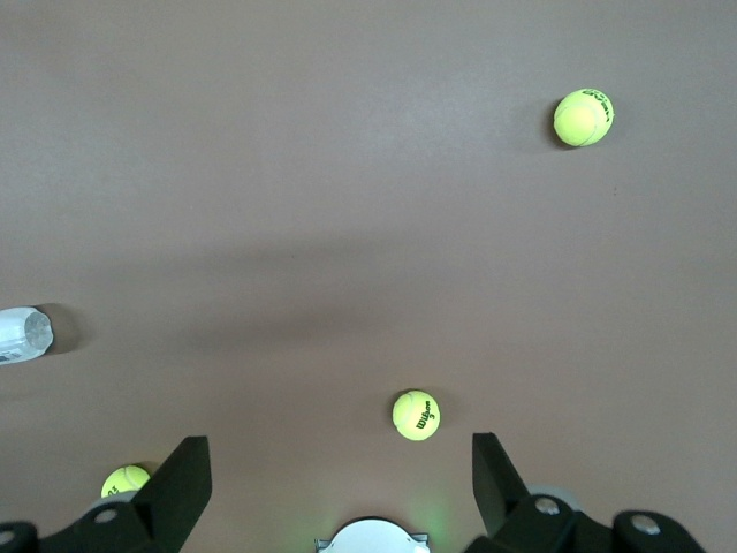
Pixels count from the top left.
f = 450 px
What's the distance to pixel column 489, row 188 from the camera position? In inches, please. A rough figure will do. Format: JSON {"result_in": 24}
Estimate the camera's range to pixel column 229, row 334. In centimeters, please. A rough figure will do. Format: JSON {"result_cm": 66}
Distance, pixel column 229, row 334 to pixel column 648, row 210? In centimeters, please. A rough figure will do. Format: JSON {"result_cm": 62}
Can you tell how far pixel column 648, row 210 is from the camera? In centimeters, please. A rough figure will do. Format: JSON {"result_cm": 60}
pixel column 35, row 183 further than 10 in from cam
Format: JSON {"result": true}
